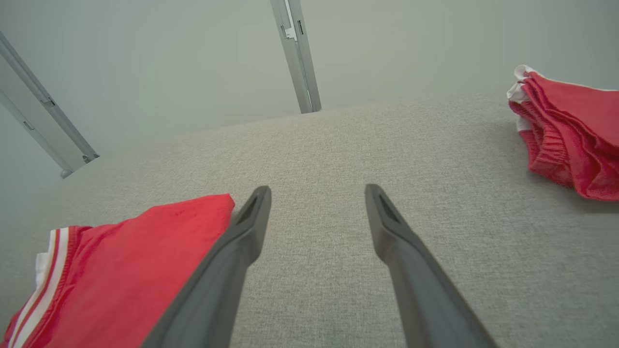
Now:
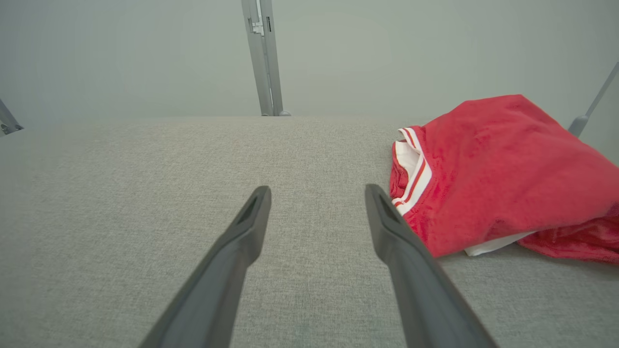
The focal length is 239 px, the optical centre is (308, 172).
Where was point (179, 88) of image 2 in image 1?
[225, 102]
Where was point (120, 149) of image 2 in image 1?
[190, 156]
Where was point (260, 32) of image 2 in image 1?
[293, 37]
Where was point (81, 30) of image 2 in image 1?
[138, 63]
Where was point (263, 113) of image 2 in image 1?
[303, 113]
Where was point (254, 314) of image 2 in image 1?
[336, 275]
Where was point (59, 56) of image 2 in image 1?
[122, 89]
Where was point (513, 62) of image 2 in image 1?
[563, 20]
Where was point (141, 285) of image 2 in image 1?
hidden
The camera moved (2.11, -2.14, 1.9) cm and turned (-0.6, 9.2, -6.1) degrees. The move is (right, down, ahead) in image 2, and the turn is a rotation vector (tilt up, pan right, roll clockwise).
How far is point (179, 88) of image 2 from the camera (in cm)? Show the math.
In image 1: (225, 102)
Lens distortion: small
Without the rotation = (225, 102) rotated by (0.6, -9.2, 6.1) degrees = (188, 83)
Disparity in x = 188 - 179 = 9 px, too small to triangulate
Depth by eye: about 74.1 cm
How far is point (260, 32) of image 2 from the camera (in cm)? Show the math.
In image 1: (293, 37)
Lens distortion: small
Without the rotation = (293, 37) rotated by (0.6, -9.2, 6.1) degrees = (269, 28)
Disparity in x = 269 - 260 = 9 px, too small to triangulate
Depth by eye: about 63.3 cm
